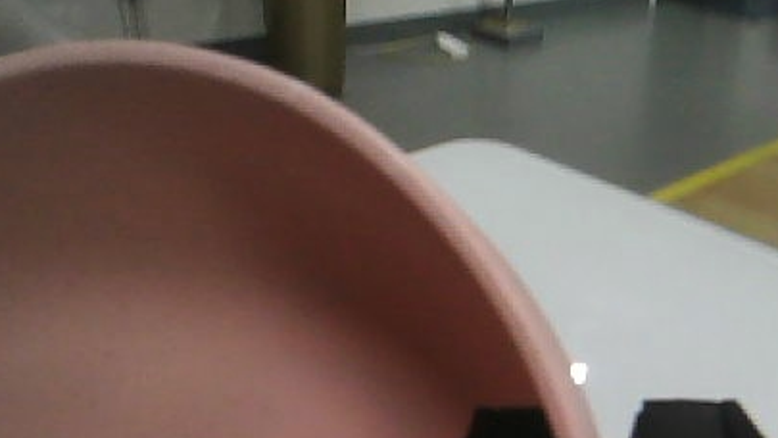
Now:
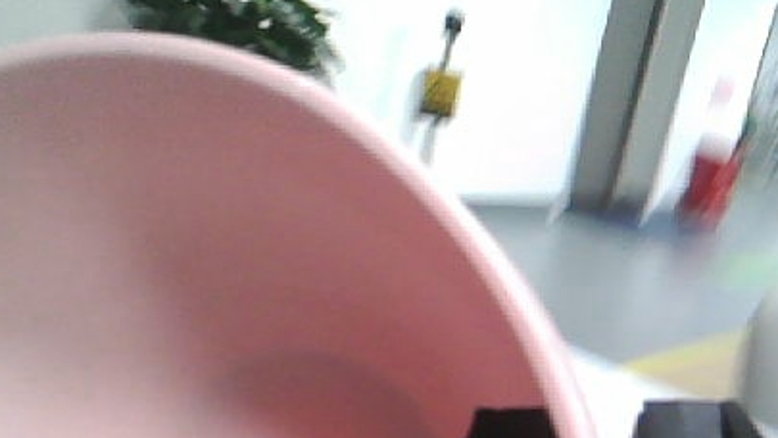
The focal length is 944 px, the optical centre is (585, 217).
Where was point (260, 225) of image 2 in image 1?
[50, 309]
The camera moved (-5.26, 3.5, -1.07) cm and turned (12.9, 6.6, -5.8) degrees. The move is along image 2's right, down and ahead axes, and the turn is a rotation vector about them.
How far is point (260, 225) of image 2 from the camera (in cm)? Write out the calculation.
In image 1: (50, 309)
Lens distortion: small
Without the rotation = (50, 309) rotated by (-12.9, -6.6, 5.8) degrees = (-153, 480)
Parallax in x = -153 - 260 = -413 px
Pixels from centre = -153 - 585 = -738 px
Depth = (focal length * move right - pixels from centre * move ahead) / parallax = (944 * (-5.26) - (-738) * (-1.07)) / (-413) = (-4965.44 - 789.66) / (-413) = -5755.1 / (-413) = 13.9 cm
